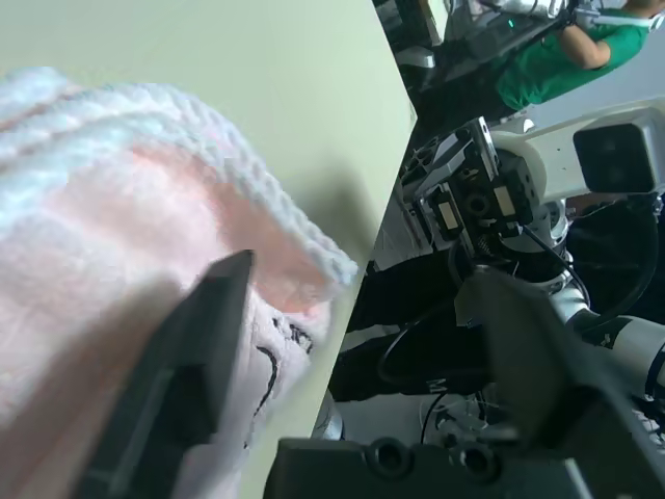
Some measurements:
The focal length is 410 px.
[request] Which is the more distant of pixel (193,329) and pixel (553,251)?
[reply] Pixel (553,251)
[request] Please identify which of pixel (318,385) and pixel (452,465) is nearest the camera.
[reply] Pixel (452,465)
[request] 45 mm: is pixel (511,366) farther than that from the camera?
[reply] Yes
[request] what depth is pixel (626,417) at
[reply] 71 mm
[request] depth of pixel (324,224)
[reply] 334 mm
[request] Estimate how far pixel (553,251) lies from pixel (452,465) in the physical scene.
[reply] 280 mm
